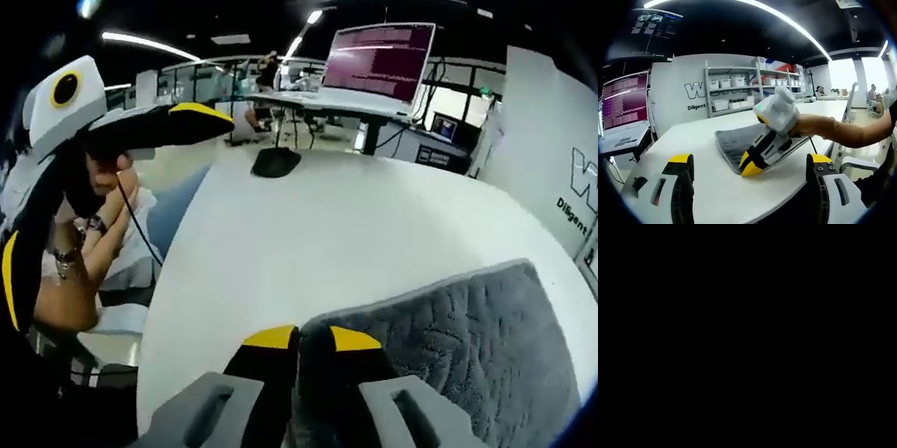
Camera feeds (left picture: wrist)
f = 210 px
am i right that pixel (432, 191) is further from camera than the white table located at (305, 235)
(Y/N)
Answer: Y
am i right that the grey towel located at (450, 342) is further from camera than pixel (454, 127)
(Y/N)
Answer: N
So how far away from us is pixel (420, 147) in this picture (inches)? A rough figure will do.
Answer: 68 inches
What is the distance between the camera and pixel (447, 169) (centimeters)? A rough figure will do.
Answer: 190 centimeters
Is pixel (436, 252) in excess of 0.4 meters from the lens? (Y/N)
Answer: N
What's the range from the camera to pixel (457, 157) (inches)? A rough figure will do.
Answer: 71 inches
